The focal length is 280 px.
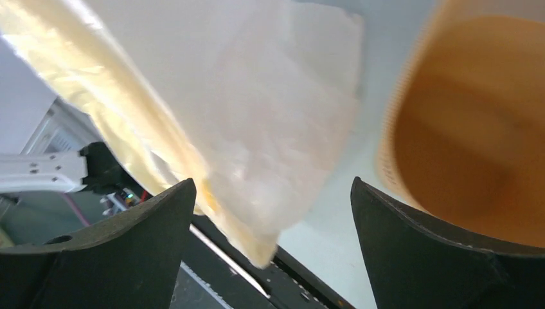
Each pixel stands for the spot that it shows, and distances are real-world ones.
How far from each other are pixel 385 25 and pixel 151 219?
0.55 metres

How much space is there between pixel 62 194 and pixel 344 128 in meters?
0.65

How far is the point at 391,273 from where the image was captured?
99 millimetres

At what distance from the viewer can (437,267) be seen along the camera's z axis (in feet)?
0.23

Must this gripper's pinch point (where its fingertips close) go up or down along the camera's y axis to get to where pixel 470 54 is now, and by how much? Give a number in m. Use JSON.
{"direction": "up", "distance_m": 0.150}

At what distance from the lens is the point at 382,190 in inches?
19.06

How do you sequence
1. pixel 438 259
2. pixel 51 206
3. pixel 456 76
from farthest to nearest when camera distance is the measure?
pixel 51 206
pixel 456 76
pixel 438 259

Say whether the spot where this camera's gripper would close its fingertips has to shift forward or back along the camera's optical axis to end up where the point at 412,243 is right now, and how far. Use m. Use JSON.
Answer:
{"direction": "back", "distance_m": 0.065}

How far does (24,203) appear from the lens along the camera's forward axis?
658mm

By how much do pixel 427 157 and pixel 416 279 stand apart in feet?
1.47

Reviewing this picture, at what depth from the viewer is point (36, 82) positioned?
2.060ft

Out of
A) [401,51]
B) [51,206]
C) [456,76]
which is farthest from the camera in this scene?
[51,206]

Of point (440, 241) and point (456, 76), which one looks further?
point (456, 76)

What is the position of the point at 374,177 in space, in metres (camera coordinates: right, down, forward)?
(0.176, 0.041, 0.489)

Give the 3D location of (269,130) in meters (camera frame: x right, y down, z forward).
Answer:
(-0.010, -0.046, 0.532)

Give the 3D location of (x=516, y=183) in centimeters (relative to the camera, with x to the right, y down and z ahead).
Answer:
(38.5, 4.5, 43.6)

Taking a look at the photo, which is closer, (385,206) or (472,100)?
(385,206)

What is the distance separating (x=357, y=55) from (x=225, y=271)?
1.582ft

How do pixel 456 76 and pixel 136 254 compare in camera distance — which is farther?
pixel 456 76

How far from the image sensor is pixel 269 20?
55.4 centimetres

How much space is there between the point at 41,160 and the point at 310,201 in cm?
43.5

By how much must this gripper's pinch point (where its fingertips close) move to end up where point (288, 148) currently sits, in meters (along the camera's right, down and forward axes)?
(0.028, -0.029, 0.377)

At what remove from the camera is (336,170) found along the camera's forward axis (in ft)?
1.66

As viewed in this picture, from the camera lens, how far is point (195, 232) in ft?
1.83

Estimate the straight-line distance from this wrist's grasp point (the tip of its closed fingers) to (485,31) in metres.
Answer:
0.34

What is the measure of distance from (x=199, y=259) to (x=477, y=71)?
0.57 metres

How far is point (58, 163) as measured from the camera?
424mm
